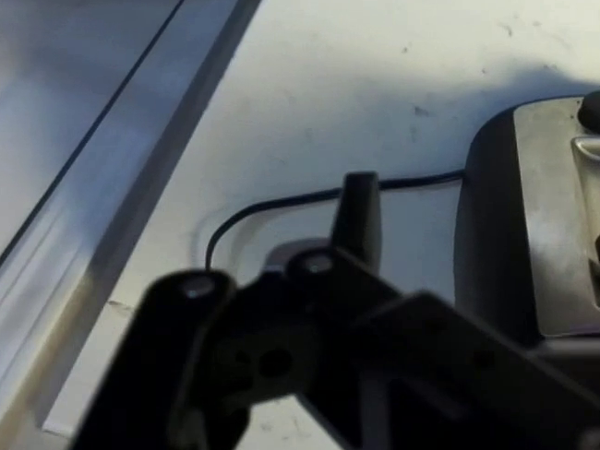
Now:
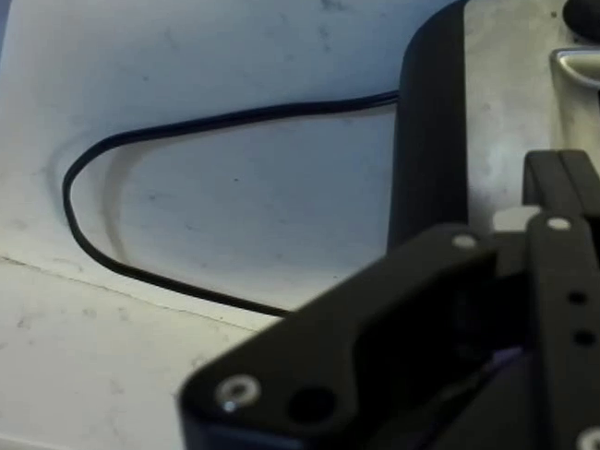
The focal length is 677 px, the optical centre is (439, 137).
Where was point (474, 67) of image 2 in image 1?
[524, 149]
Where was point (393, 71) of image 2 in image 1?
[461, 155]
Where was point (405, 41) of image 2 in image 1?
[469, 136]
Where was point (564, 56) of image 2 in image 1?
[579, 142]
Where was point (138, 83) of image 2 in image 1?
[277, 166]
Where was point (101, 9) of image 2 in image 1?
[265, 115]
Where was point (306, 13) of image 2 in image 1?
[403, 117]
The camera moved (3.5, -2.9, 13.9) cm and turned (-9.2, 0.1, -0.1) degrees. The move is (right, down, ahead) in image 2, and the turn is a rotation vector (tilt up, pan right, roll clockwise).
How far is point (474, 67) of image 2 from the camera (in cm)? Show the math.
In image 1: (524, 149)
Lens distortion: small
With the camera's turn undone = (524, 149) rotated by (9.2, -0.1, 0.1) degrees = (524, 40)
Parallax in x = 524 - 474 = 50 px
Pixels from centre = 524 - 439 = 85 px
Depth = (focal length · move right - pixels from centre · move ahead) / parallax = (677 · 3.5 - 85 · 13.9) / 50 = (2369.5 - 1181.5) / 50 = 1188 / 50 = 23.8 cm
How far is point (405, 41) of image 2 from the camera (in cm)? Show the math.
In image 1: (469, 136)
Lens distortion: small
With the camera's turn undone = (469, 136) rotated by (9.2, -0.1, 0.1) degrees = (468, 26)
Parallax in x = 468 - 405 = 63 px
Pixels from centre = 468 - 439 = 29 px
Depth = (focal length · move right - pixels from centre · move ahead) / parallax = (677 · 3.5 - 29 · 13.9) / 63 = (2369.5 - 403.1) / 63 = 1966.4 / 63 = 31.2 cm
